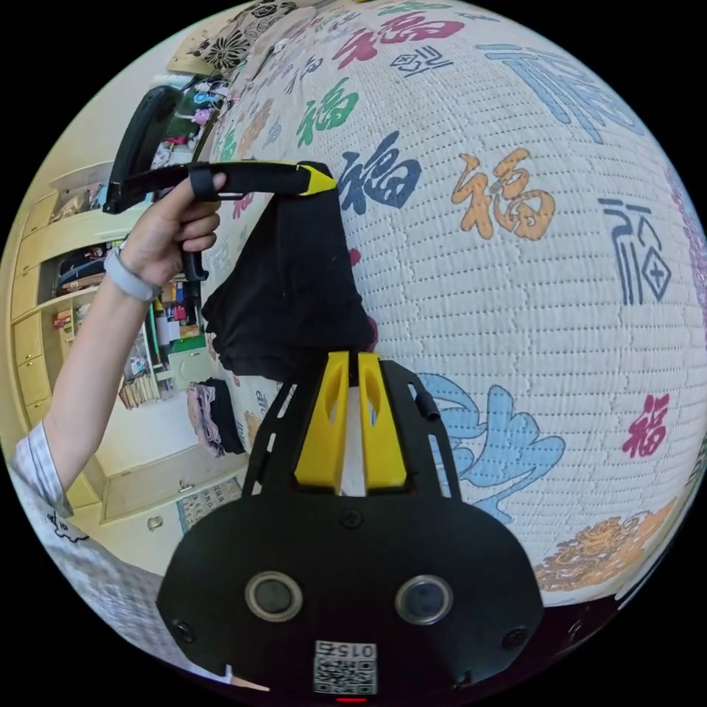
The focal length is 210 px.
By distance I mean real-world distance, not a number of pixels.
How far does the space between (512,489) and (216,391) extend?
894mm

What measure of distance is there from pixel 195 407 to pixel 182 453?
2.869 metres

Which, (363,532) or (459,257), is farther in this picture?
(459,257)

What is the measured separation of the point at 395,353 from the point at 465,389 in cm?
7.1

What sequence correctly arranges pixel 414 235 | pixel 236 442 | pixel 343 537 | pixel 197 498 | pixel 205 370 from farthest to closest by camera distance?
pixel 205 370 → pixel 197 498 → pixel 236 442 → pixel 414 235 → pixel 343 537

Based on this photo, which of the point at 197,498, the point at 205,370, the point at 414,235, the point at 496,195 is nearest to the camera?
the point at 496,195

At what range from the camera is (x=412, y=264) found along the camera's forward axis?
158 millimetres

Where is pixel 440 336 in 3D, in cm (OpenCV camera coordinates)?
(6.8, -1.9, 16.0)

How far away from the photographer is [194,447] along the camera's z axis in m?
2.441

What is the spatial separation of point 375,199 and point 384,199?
0.036 ft

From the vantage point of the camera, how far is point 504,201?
98 millimetres

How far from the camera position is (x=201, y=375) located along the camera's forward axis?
2.238m

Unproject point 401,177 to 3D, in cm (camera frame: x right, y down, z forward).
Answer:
(3.9, -15.9, 13.8)

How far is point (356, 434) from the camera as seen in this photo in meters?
0.250

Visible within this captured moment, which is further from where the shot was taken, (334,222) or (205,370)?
(205,370)

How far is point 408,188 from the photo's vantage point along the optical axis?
0.138 metres

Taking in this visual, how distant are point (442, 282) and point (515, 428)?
0.429 ft

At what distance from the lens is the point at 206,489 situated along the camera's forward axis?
180.8 cm

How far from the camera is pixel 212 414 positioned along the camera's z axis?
68.4 cm

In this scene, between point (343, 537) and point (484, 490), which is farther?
point (484, 490)

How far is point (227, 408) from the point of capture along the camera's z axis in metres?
0.711

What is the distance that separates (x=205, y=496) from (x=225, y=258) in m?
2.621

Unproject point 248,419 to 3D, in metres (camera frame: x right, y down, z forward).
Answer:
(-0.339, 0.186, 0.588)
